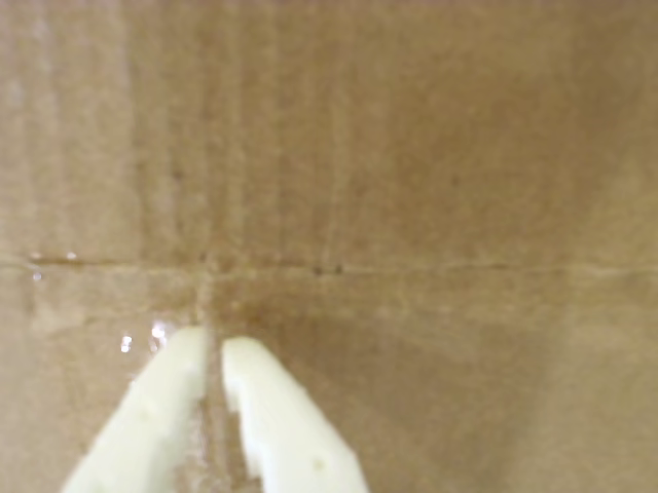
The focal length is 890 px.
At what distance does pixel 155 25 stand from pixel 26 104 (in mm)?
15

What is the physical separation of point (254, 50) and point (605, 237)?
0.037 metres

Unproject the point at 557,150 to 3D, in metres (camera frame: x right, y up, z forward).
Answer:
(0.021, 0.008, 0.081)

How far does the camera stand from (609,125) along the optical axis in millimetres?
81

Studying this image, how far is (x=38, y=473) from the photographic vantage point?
0.323ft

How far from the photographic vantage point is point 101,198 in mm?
85

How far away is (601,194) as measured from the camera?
0.082 metres

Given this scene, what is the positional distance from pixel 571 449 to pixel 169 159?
1.98 inches

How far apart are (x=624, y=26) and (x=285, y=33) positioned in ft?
0.098

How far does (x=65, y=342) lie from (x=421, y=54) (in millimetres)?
46

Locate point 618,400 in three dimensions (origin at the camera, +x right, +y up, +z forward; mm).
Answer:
(29, -17, 89)

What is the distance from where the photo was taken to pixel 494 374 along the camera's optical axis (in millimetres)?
93

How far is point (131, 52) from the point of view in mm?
81

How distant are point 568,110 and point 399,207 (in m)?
0.018

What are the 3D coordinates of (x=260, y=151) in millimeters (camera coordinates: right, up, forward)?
(-7, 8, 83)

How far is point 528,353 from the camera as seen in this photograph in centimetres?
8.8

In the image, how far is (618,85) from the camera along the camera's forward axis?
0.261 ft

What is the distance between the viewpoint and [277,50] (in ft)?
0.264
